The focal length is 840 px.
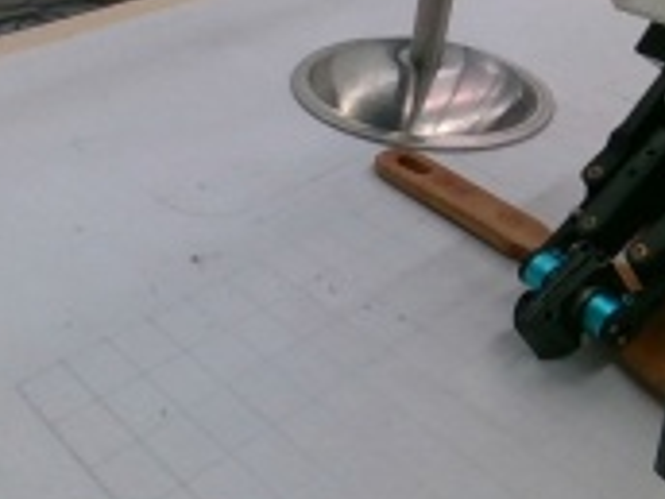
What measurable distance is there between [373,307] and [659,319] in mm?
104

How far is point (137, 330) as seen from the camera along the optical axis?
0.32 meters

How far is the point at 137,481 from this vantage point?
10.19 inches

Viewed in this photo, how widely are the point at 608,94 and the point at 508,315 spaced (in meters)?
0.24

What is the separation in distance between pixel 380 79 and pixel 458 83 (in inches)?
1.73

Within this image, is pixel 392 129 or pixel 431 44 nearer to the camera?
pixel 392 129

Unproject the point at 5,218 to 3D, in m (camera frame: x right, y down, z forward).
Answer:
(-0.150, -0.014, 0.367)

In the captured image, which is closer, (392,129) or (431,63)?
(392,129)

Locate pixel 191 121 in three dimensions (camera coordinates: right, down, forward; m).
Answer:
(-0.079, -0.070, 0.459)

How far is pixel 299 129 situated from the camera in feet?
1.52

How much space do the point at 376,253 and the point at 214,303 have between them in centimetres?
8.0

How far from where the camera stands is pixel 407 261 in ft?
1.22

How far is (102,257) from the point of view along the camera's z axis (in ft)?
1.15

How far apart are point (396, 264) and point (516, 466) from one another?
111 millimetres

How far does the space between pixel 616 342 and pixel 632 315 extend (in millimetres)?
13

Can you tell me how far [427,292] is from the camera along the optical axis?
1.165 feet

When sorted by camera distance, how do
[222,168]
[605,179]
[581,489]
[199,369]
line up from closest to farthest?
[581,489], [199,369], [605,179], [222,168]

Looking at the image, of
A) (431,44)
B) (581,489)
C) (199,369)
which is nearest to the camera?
(581,489)

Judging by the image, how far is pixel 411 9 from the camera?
63.0 centimetres

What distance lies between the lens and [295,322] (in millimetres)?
331

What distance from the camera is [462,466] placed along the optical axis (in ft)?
0.93

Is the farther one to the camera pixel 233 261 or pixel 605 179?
pixel 233 261

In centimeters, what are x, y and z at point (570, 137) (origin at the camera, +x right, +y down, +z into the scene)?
(12.4, -6.0, 48.1)
